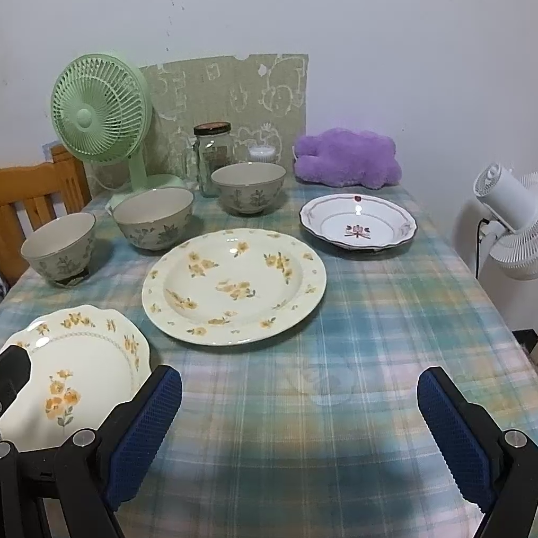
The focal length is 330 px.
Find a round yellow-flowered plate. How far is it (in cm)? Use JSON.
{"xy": [231, 287], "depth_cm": 38.4}
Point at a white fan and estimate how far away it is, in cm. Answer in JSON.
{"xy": [535, 230], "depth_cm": 58.1}
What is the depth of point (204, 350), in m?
0.31
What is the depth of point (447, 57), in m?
0.56
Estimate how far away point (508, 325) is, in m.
1.14
